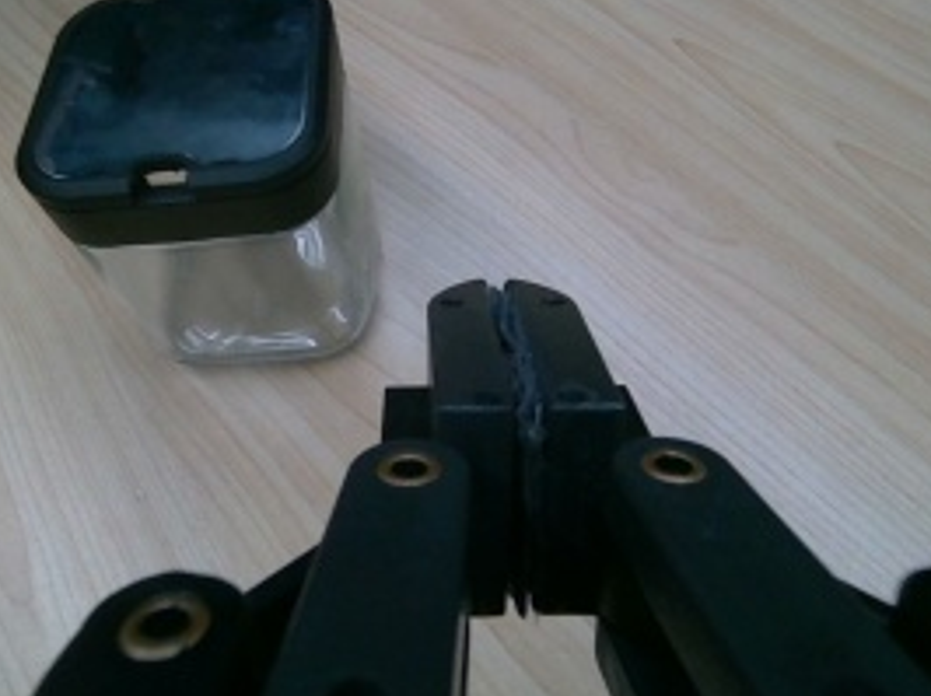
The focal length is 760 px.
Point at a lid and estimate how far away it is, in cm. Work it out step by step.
Position in the image: (183, 124)
Endpoints: (33, 105), (340, 77)
Apparent size = √((340 - 33)² + (105 - 77)²) = 308 px
Physical size ≈ 7.5 cm
Depth = focal length × physical size / apparent size = 760 × 7.5 / 308 = 18.5 cm
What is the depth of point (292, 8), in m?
0.196
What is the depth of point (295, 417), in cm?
23.1
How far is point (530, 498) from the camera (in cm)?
7.9
